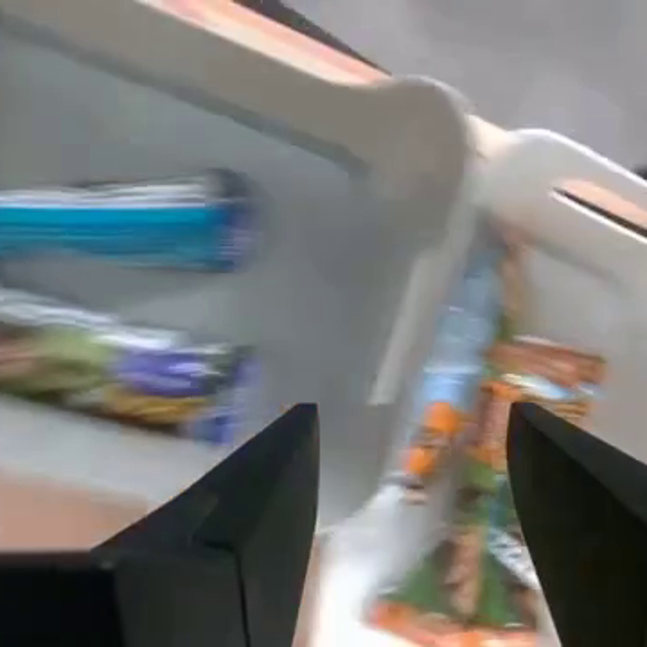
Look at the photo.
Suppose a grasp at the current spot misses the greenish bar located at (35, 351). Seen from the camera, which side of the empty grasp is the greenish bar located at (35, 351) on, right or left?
Left.
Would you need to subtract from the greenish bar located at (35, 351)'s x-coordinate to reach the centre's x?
No.
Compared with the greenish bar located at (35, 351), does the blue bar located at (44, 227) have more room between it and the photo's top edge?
No.
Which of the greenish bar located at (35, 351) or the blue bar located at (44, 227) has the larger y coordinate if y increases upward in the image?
The blue bar.
